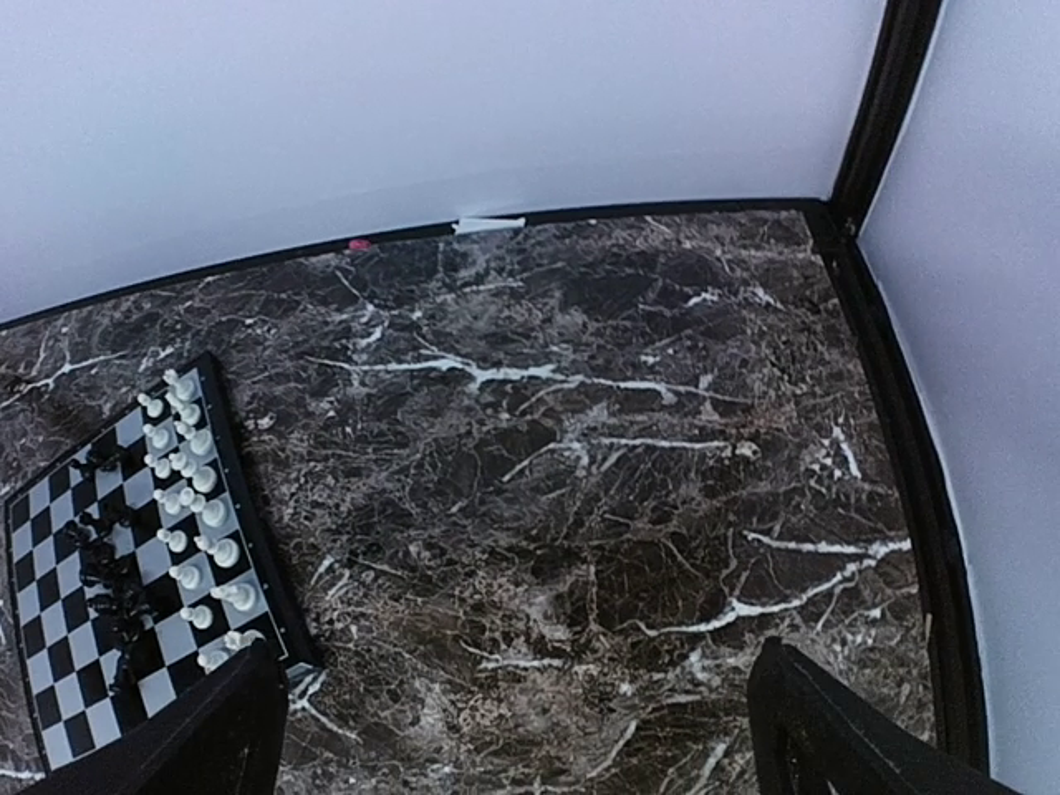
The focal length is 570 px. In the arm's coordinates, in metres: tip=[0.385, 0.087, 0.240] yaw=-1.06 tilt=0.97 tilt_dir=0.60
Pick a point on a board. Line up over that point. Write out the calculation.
Board: at (75, 630)
Going straight down, the gripper lands at: (567, 693)
Error right in the picture ≈ -0.374 m
Error up in the picture ≈ 0.004 m
Picture right, in the arm's axes = (cos(yaw), sin(yaw)) = (cos(-1.06), sin(-1.06)) = (0.489, -0.872)
Picture up, in the arm's axes = (-sin(yaw), cos(yaw)) = (0.872, 0.489)
Move = error right × picture right + error up × picture up = -0.374 × (0.489, -0.872) + 0.004 × (0.872, 0.489) = (-0.179, 0.328) m
Target = tip + move = (0.385, 0.087) + (-0.179, 0.328) = (0.206, 0.415) m
Distance to move = √((-0.179)² + 0.328²) = 0.374 m
Lined up already (within 0.02 m)? 0.374 ≥ 0.02, so no
